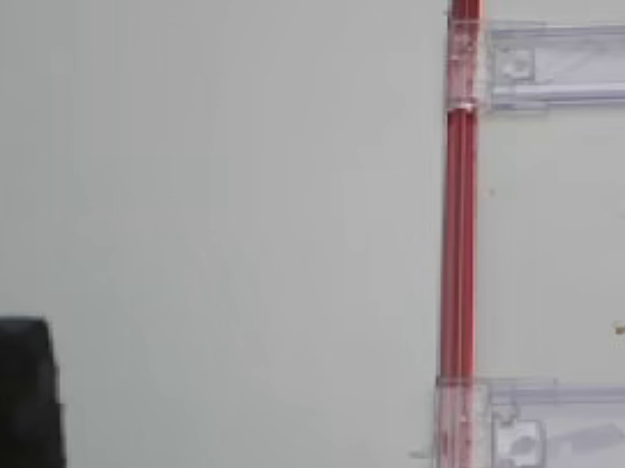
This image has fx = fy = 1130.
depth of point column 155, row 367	14.7 inches
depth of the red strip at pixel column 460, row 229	14.7 inches
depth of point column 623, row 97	15.2 inches
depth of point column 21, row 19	17.9 inches
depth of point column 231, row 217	15.5 inches
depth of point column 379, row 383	13.9 inches
